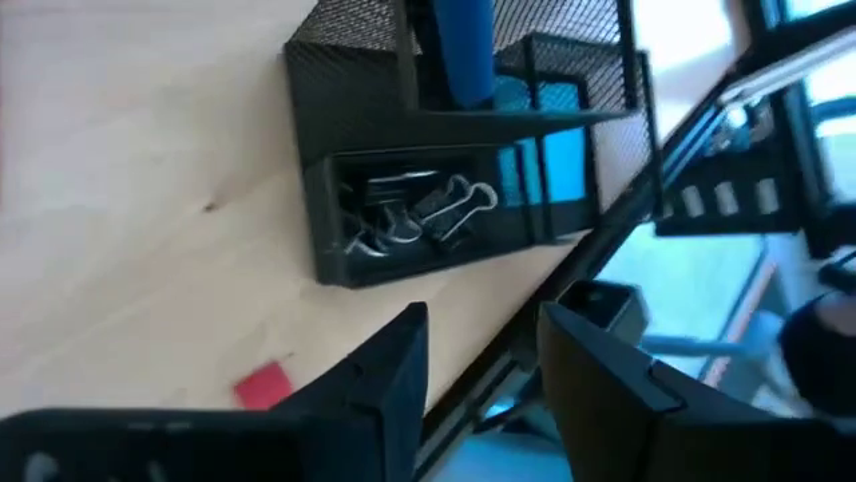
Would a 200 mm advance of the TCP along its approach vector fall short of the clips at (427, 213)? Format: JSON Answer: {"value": false}
